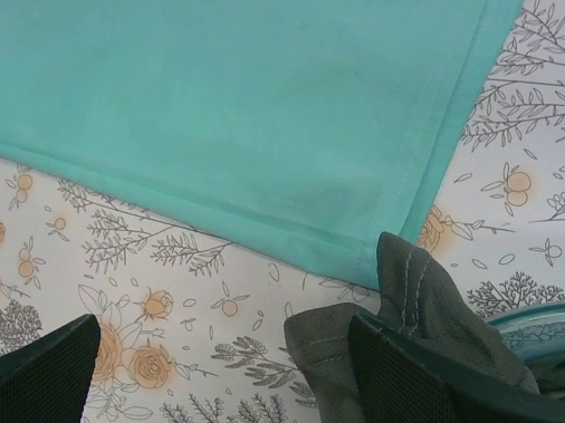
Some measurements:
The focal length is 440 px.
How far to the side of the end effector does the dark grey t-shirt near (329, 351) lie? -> About 39 mm to the right, I think.
